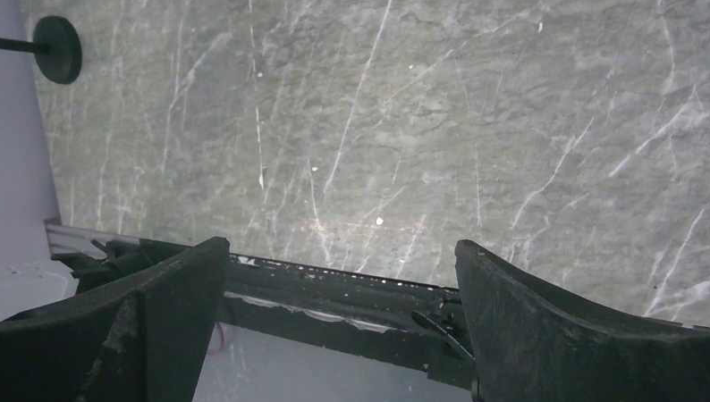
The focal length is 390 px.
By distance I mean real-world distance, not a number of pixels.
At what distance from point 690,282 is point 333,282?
14.95 inches

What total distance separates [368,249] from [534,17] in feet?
1.010

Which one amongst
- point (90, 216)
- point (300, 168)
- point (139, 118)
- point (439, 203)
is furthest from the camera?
point (90, 216)

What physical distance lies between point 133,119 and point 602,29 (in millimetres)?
640

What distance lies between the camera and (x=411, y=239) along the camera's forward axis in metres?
0.463

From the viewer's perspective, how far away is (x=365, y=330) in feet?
1.673

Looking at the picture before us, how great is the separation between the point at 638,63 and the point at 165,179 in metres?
0.624

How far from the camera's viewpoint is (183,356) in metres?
0.113

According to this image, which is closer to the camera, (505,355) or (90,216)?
(505,355)

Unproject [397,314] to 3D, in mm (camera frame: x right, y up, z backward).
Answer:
(53, -142, -489)

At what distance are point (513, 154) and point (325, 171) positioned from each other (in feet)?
0.729

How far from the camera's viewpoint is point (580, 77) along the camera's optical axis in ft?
1.176

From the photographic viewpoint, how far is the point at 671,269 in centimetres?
36.1

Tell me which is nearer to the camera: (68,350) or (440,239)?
(68,350)

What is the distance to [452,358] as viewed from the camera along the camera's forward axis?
0.467 meters

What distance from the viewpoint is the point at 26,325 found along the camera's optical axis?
0.064 m

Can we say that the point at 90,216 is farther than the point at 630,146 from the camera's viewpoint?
Yes

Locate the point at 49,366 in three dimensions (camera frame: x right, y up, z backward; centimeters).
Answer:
(-5.1, -2.8, -6.4)

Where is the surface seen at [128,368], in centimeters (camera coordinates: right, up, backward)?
(-5.0, -3.7, -8.6)

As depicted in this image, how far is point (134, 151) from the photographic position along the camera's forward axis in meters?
0.632

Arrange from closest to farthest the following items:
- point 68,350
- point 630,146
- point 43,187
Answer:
point 68,350 → point 630,146 → point 43,187

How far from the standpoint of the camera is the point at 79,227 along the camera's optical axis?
2.437 ft

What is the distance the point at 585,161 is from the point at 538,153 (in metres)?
0.042
